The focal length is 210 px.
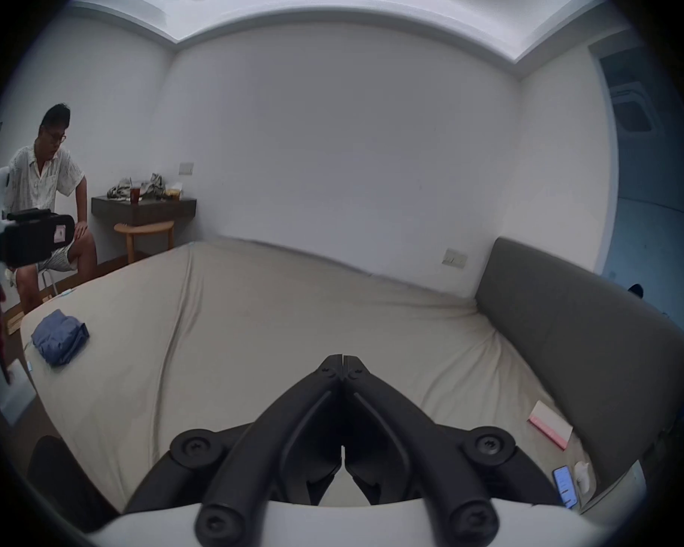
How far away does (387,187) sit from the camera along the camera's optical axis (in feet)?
4.131

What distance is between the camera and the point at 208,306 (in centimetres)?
65.9

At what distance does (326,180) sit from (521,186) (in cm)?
133.9

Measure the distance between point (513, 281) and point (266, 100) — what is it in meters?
2.001

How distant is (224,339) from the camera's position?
1.805 feet

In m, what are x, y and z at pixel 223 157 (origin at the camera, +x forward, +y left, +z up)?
(1.283, 0.886, 0.869)

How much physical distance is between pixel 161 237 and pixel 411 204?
1.785 m

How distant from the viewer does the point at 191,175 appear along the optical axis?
1.346 m

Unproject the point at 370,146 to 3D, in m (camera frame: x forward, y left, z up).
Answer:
(1.185, -0.180, 0.800)

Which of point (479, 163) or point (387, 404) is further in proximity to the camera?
point (479, 163)

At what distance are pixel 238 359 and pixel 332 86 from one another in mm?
1595

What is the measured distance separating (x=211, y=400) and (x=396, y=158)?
4.759 ft

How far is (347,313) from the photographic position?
87.4 cm

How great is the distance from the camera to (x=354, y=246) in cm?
140.6

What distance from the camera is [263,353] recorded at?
1.803ft

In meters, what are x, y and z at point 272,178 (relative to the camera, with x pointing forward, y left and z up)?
(1.311, 0.477, 0.650)

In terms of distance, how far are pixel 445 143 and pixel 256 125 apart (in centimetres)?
130.3

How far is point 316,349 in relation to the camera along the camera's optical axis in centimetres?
62.4

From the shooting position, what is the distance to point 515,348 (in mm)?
816

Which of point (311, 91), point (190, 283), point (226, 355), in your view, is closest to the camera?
point (226, 355)

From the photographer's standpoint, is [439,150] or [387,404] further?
[439,150]

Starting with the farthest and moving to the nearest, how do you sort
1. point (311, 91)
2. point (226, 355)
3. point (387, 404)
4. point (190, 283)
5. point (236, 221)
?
1. point (236, 221)
2. point (311, 91)
3. point (190, 283)
4. point (226, 355)
5. point (387, 404)

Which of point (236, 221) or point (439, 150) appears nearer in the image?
point (439, 150)
